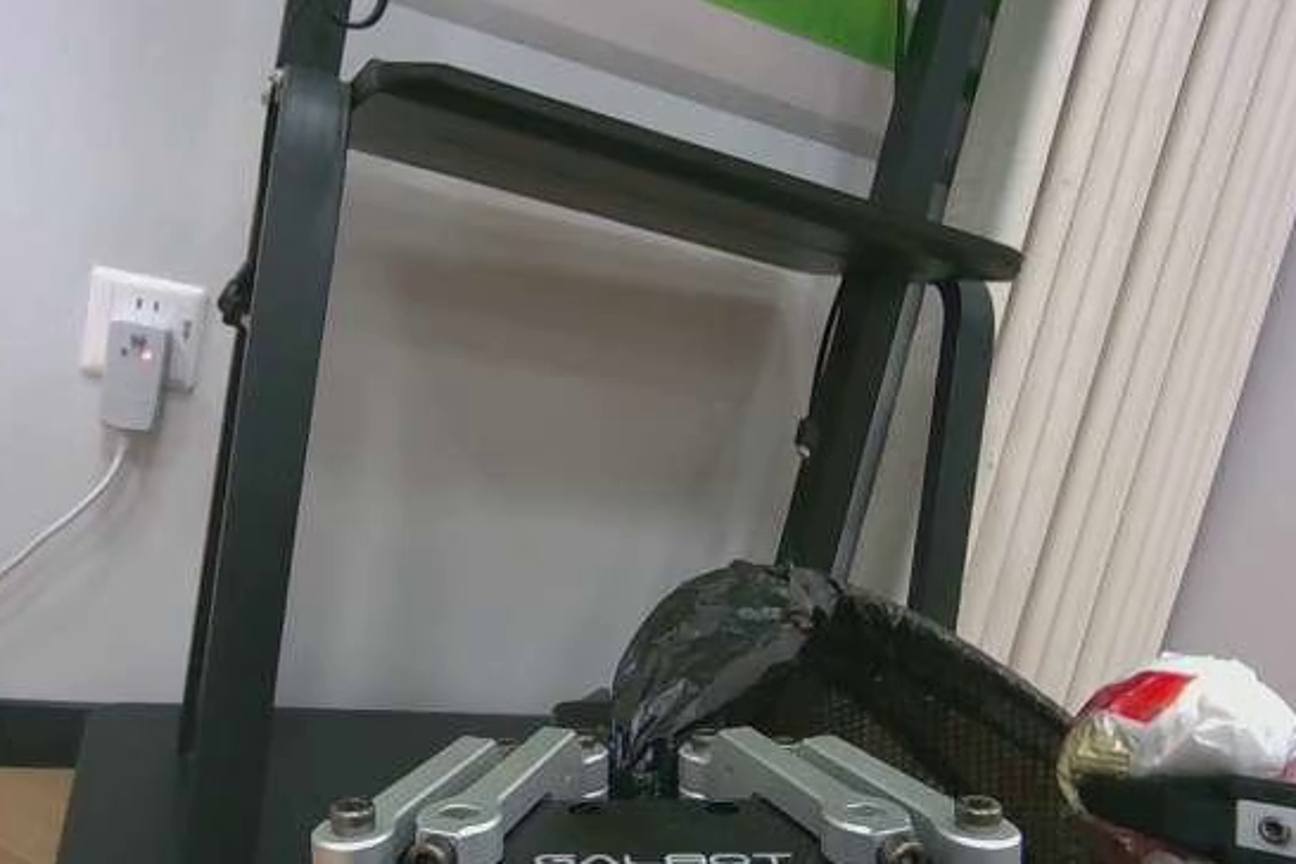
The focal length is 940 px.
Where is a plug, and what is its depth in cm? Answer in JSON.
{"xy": [136, 347], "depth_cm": 73.4}
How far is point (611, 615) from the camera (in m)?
0.974
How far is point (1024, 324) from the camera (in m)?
0.878
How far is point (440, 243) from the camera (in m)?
0.822
